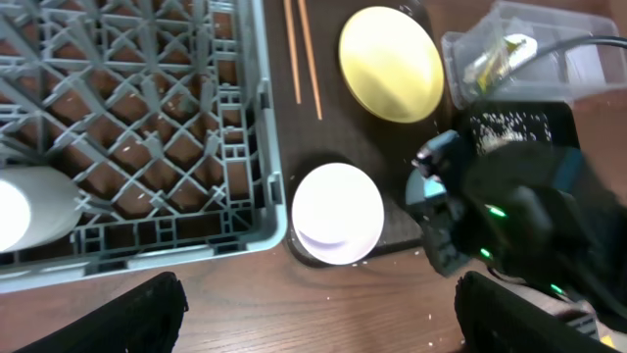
In image terms, is the white cup at pixel <40, 214> left of the end effector? (Y/N) Answer: Y
If I'm looking through this camera, how far away is the white cup at pixel <40, 214>? Measure in m. Answer: 0.240 metres
